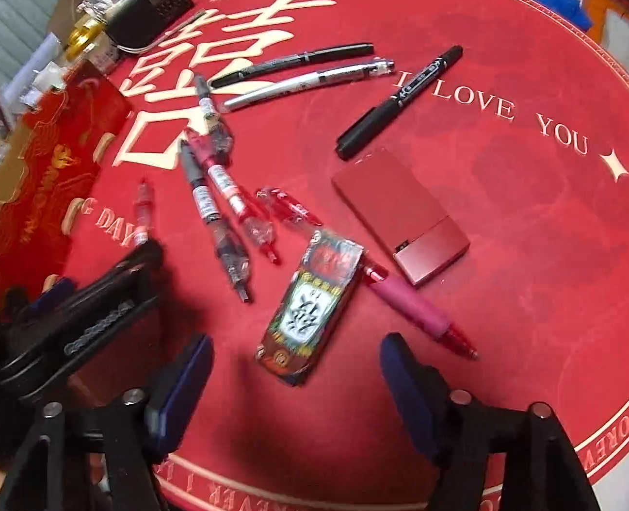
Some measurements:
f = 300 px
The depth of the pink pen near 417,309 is 5 inches.
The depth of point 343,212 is 6 inches.
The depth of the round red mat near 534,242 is 5 inches.
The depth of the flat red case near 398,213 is 5 inches.
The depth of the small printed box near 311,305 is 5 inches.
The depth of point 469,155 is 6 inches.
